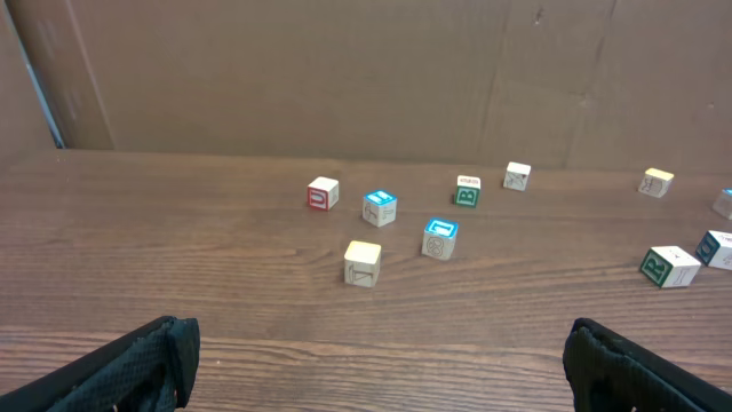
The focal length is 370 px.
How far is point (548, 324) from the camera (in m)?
0.321
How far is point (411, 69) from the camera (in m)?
0.563
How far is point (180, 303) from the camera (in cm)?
32.7
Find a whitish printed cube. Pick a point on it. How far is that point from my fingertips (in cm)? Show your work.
Where the fingertips would meet: at (363, 338), depth ≈ 9.5 cm
Whitish printed cube: at (669, 267), depth ≈ 35.8 cm
Forward = object depth - fingertip depth = 35.8 - 9.5 = 26.3 cm
Right of the fingertips ≈ 29.5 cm
Down from the fingertips ≈ 2.5 cm
Total distance = √(forward² + right² + down²) = √(26.3² + 29.5² + 2.5²) = 39.6 cm
